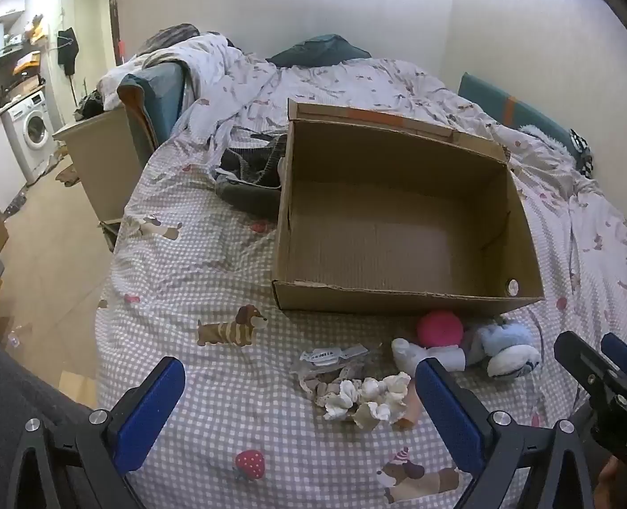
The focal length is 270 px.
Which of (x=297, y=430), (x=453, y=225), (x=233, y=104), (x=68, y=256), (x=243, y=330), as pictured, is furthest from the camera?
(x=68, y=256)

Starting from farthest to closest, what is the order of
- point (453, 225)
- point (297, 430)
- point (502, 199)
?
point (453, 225)
point (502, 199)
point (297, 430)

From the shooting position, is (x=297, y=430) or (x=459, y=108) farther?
(x=459, y=108)

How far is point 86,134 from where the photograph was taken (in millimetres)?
566

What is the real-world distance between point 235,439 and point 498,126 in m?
1.195

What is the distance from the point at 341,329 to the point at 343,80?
3.962ft

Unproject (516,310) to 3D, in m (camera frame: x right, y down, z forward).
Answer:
(0.281, 0.069, 0.296)

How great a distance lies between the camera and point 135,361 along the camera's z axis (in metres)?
0.209

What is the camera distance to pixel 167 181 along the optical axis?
1.337 ft

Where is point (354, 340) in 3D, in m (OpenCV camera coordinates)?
(0.042, 0.084, 0.260)

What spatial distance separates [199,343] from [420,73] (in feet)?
5.341

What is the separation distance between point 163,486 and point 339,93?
3.943ft

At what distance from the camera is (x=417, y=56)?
1.353 meters

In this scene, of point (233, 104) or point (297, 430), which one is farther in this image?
point (233, 104)

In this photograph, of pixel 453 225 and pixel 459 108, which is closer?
pixel 453 225

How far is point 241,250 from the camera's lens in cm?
33.5

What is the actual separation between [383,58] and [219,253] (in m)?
1.706

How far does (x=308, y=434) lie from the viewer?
0.573ft

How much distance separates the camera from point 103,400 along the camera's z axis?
0.177 m

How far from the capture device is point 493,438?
2.06 inches

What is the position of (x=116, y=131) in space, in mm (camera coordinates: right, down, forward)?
(-558, -373, 584)

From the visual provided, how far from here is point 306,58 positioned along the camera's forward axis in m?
1.209
